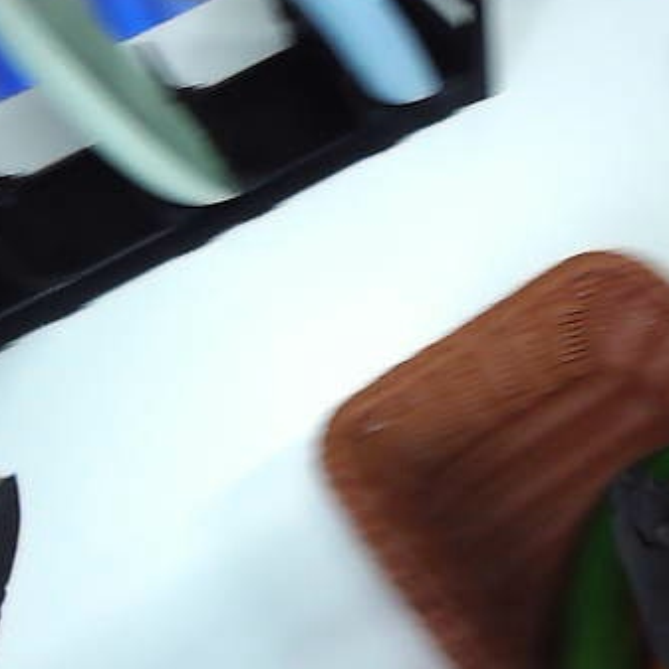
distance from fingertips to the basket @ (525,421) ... 35.9 centimeters.
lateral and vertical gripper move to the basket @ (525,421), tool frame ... 10.8 centimeters to the right; 14.4 centimeters down.
